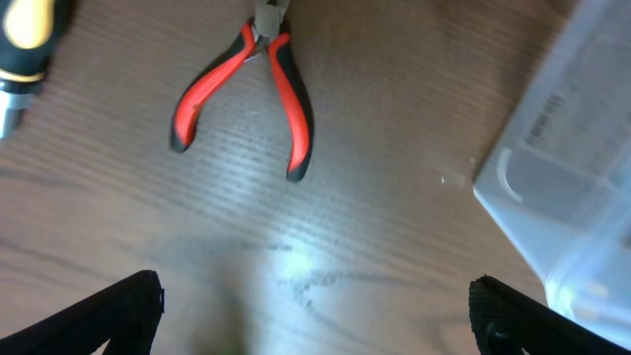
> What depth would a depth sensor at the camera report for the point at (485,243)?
Approx. 22.9 cm
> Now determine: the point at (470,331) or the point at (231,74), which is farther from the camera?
The point at (470,331)
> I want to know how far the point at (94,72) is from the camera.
Approx. 18.0 cm
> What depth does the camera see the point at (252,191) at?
Approx. 21.0 cm
